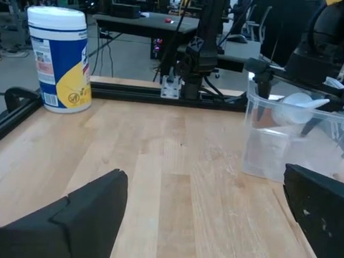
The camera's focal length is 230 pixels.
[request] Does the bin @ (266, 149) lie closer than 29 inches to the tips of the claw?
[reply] yes
